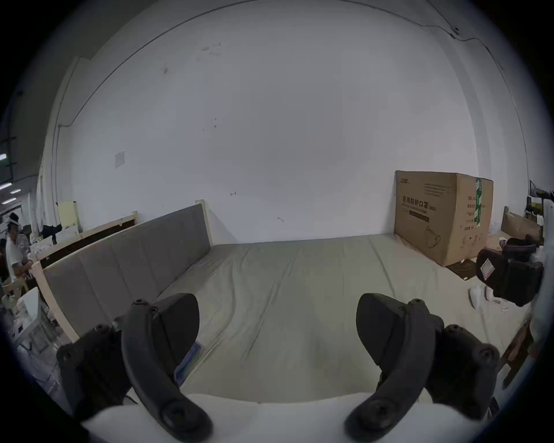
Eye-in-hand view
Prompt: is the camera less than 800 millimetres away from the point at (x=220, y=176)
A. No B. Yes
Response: A.

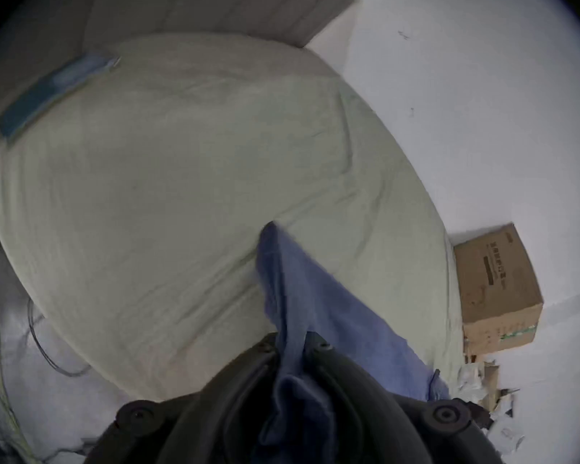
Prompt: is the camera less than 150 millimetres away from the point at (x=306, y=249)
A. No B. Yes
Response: A.

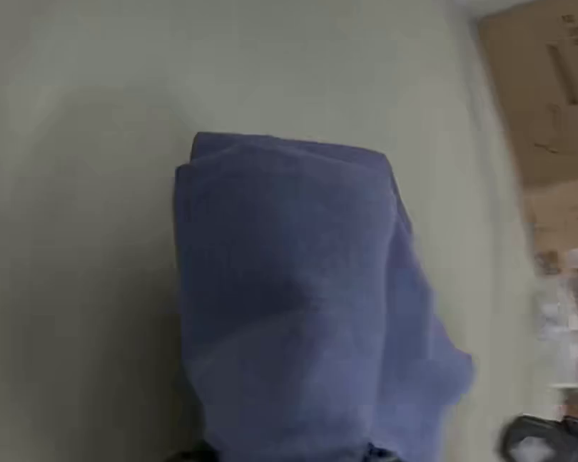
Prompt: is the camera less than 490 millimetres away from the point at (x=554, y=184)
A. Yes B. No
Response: B.

